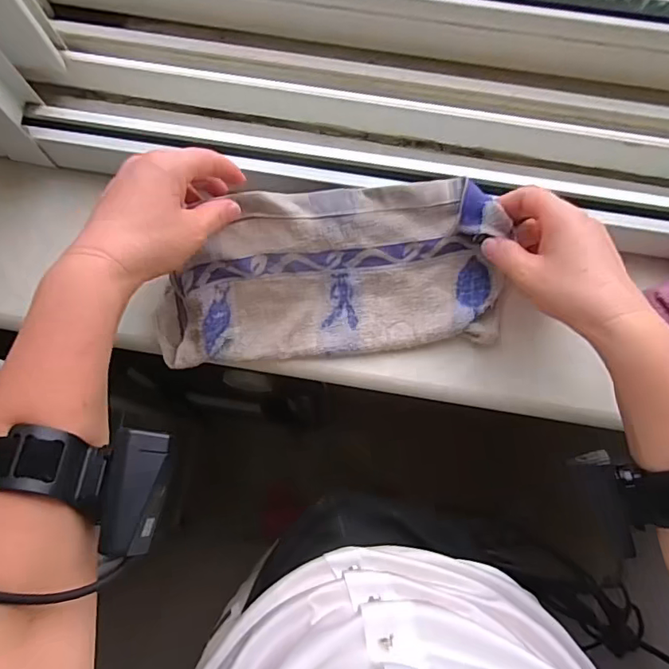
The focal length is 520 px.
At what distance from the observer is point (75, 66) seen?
0.470 m

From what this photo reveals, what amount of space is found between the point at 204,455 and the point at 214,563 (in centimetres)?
25.8

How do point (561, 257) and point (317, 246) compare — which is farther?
point (317, 246)

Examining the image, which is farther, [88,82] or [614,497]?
[88,82]

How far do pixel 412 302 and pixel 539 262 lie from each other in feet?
0.363

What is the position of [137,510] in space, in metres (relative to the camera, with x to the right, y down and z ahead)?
(-0.108, 0.098, 0.265)

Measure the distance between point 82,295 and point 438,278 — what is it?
289 millimetres

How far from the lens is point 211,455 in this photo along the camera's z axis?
119.7cm

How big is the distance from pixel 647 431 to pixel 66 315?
1.185 feet

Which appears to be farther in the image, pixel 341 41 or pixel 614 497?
pixel 341 41

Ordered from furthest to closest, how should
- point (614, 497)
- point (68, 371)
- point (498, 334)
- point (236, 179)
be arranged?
point (498, 334), point (236, 179), point (614, 497), point (68, 371)

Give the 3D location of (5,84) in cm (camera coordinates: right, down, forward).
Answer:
(-26.2, -19.3, 42.5)

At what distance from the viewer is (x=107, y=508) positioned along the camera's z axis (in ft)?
0.865

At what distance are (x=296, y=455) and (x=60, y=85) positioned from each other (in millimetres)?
962

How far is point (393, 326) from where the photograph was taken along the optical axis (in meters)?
0.456

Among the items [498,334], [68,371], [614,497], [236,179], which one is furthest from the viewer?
[498,334]

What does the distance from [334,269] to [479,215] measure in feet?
0.403

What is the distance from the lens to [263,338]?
0.450m

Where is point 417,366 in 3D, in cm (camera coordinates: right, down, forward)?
(7.2, 3.3, 45.9)

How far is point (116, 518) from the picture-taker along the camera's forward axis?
0.859 ft

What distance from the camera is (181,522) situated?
1.145 m

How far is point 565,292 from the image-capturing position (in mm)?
362

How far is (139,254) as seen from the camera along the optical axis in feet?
1.047
